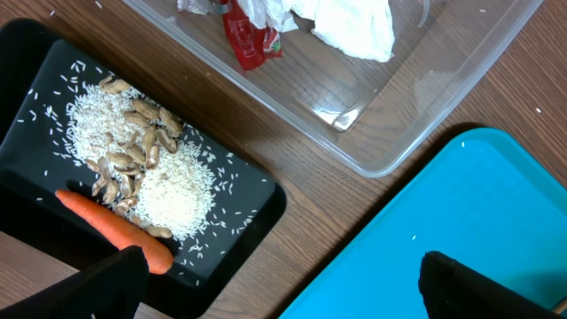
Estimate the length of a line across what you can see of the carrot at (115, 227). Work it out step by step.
Actual size ≈ 13.2 cm
Edge pixels: (63, 190), (169, 267)
Size in pixels = √((169 - 63)² + (267 - 190)²) = 131 px
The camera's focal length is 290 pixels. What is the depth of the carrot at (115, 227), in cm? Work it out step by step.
Distance from the camera = focal length × actual size / size in pixels = 290 × 13.2 / 131 = 29.2 cm
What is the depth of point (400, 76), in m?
0.282
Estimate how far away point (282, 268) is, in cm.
33.8
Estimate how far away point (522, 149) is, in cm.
29.5
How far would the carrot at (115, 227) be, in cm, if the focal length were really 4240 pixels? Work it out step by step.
Distance from the camera = focal length × actual size / size in pixels = 4240 × 13.2 / 131 = 427.2 cm
